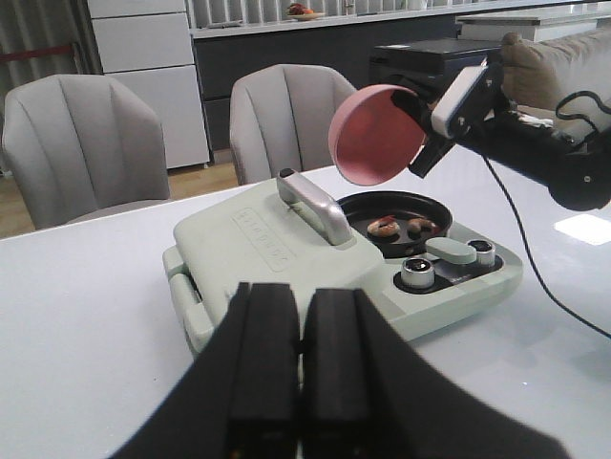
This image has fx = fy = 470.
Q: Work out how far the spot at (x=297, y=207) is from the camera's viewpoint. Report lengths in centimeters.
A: 53.1 cm
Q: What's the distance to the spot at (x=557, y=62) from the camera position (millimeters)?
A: 1863 mm
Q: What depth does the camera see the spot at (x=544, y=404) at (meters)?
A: 0.420 m
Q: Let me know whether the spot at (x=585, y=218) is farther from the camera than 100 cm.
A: no
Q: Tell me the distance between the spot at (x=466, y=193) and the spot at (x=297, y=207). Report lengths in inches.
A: 17.6 in
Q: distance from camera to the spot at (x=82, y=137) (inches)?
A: 63.8 in
